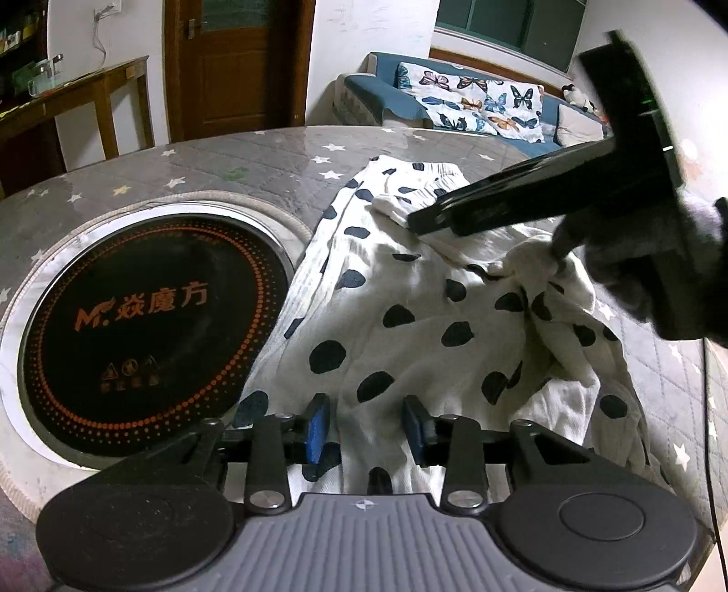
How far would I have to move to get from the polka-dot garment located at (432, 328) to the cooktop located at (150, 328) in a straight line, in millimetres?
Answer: around 189 millimetres
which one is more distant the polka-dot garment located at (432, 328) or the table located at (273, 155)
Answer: the table
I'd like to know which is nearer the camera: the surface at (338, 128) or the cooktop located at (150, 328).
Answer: the cooktop located at (150, 328)
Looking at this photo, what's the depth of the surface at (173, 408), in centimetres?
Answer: around 16.7 centimetres
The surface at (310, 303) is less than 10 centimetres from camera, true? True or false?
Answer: false
